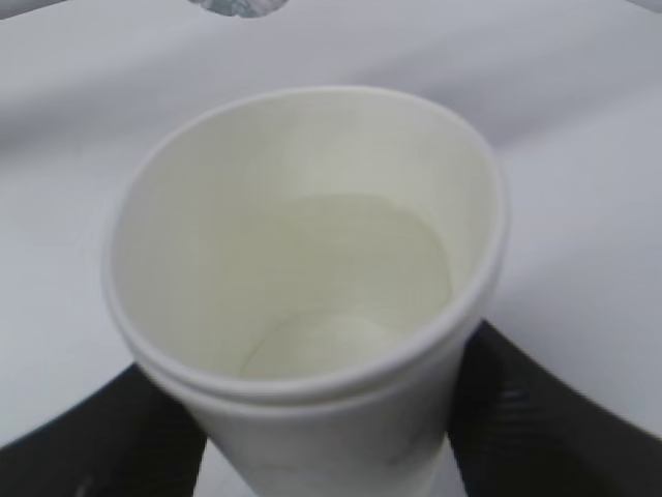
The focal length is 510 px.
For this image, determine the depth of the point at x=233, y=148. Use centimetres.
11.7 centimetres.

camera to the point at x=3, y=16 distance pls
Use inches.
22.7 inches.

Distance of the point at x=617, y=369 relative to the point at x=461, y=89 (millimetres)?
218 millimetres.

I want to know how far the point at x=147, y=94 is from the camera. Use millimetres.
408 millimetres.

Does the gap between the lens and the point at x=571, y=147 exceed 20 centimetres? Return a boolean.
True

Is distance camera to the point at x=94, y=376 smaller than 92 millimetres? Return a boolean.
False

